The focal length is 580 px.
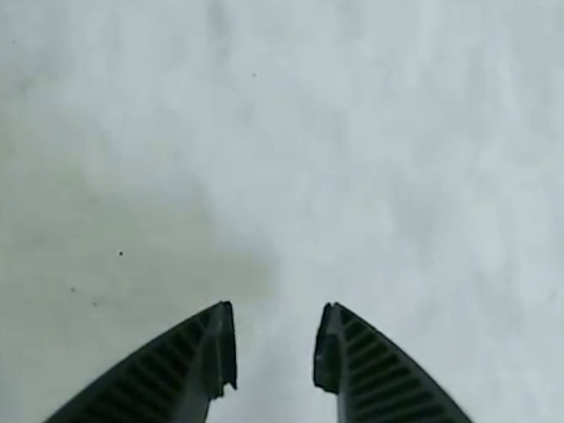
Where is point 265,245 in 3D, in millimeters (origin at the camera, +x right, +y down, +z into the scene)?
(-4, 8, 142)

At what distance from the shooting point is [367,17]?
13.6 centimetres

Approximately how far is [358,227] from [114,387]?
0.07m

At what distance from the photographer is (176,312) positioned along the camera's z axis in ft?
0.48

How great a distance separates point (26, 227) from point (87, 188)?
0.02 metres

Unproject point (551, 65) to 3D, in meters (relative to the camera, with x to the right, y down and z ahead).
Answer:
(0.061, -0.033, 0.136)

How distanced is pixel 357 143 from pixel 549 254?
0.05m

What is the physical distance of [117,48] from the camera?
0.14m

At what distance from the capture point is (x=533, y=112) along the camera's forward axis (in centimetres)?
13.7

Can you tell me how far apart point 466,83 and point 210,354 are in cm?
8.4

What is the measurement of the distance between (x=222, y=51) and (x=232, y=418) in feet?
0.30

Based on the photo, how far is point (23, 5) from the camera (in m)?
0.14

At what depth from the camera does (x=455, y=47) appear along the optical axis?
13.6 centimetres

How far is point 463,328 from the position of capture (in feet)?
0.47

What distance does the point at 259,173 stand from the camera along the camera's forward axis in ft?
0.46

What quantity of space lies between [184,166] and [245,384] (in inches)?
2.24

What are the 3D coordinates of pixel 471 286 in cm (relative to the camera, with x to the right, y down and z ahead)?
(4.6, 1.8, 14.2)

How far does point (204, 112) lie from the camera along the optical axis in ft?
0.46
